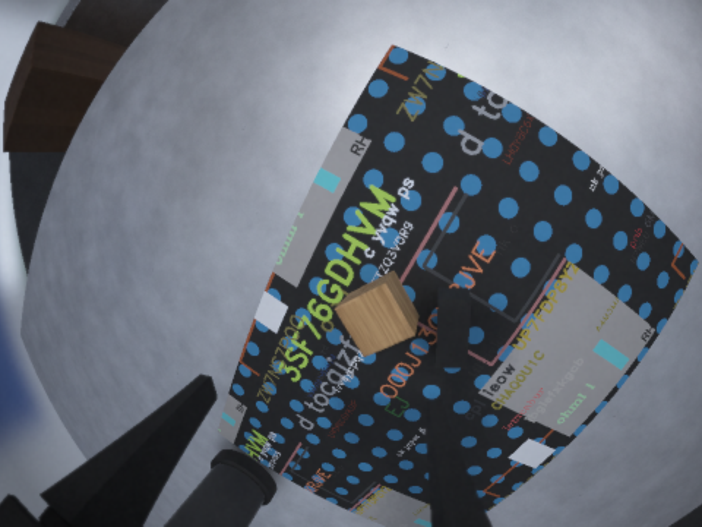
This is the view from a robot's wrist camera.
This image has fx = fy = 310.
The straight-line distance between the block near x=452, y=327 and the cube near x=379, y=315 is 47 millimetres.
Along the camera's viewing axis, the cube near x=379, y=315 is 185 millimetres out.
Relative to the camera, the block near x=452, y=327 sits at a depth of 184 millimetres.
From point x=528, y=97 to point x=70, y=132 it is 1416 millimetres.
